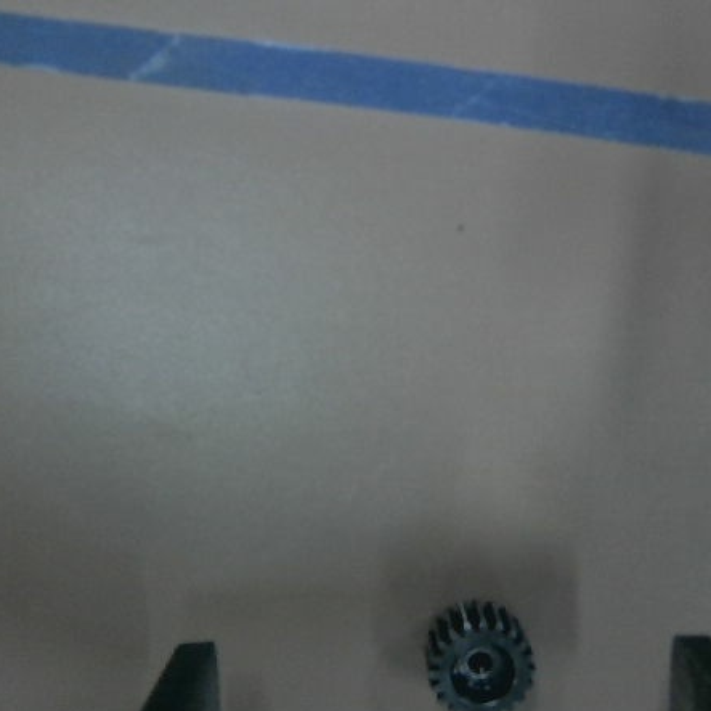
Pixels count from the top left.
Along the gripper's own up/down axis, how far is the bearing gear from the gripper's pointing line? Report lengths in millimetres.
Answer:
up 5
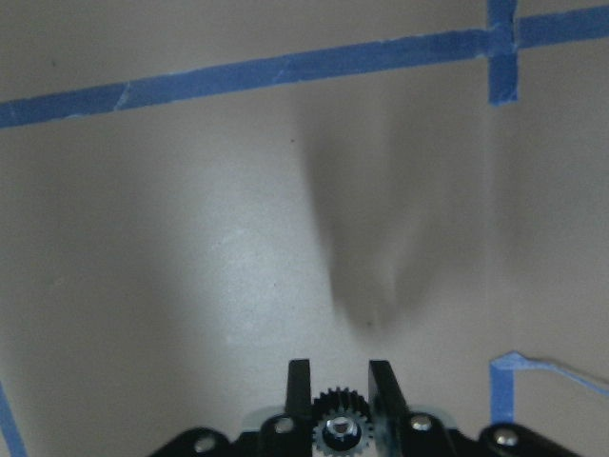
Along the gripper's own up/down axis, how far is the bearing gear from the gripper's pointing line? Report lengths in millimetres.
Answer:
down 5
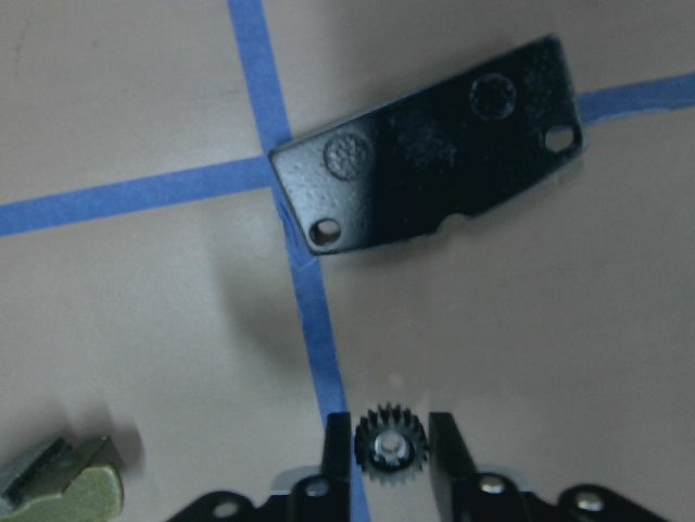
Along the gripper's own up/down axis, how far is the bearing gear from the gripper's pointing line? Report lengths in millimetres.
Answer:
up 8
